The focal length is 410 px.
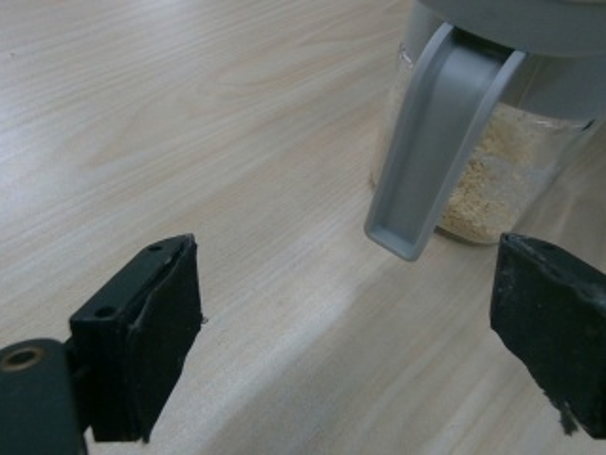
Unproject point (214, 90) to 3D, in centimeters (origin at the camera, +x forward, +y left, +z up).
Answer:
(23.1, 4.9, 7.7)

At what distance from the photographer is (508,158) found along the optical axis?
5.27 inches

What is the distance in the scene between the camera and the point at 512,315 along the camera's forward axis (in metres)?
0.087

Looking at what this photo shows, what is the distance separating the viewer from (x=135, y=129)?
0.674 feet

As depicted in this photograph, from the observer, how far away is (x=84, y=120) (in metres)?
0.208

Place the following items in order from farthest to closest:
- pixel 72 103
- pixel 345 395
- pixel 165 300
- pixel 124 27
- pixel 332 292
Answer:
pixel 124 27 > pixel 72 103 > pixel 332 292 > pixel 345 395 > pixel 165 300

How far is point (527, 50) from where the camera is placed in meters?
0.094

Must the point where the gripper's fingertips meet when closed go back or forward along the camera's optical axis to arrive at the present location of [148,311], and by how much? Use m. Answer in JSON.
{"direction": "back", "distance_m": 0.040}

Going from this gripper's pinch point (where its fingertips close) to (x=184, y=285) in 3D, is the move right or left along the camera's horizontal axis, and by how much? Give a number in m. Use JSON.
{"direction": "left", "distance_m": 0.039}

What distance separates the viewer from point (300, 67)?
251 millimetres

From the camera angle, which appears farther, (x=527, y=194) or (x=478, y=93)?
(x=527, y=194)

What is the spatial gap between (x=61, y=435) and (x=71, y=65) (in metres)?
0.243

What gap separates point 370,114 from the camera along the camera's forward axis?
0.226 metres

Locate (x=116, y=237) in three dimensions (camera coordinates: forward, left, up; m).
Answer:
(0.165, 0.074, -0.004)

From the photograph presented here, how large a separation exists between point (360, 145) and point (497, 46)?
112 mm

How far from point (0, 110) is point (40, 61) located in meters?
0.047

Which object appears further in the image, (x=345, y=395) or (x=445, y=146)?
(x=345, y=395)

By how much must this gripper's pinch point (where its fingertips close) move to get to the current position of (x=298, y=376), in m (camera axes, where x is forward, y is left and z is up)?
(0.022, 0.014, -0.042)

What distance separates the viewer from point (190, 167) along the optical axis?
191mm

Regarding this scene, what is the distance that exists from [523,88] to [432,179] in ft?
0.115

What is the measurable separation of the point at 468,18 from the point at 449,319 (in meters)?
0.102

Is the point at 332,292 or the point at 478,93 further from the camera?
the point at 332,292

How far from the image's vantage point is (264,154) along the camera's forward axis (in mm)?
200

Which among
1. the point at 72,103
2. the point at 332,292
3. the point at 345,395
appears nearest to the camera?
the point at 345,395

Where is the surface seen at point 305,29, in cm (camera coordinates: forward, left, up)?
(28.3, -0.2, 13.7)

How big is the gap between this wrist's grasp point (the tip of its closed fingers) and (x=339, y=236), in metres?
0.060

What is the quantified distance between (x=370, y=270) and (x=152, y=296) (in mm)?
103
